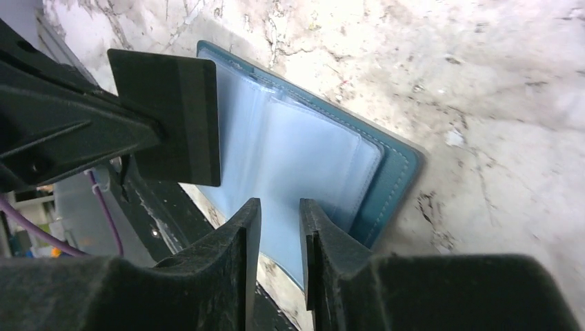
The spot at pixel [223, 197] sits 0.21 meters from the camera.
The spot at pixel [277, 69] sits 0.16 meters from the camera.
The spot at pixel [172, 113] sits 0.17 meters from the camera.
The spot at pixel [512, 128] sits 0.10 meters from the camera.
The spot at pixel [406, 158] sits 0.12 meters from the camera.
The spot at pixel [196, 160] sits 0.19 meters from the camera.
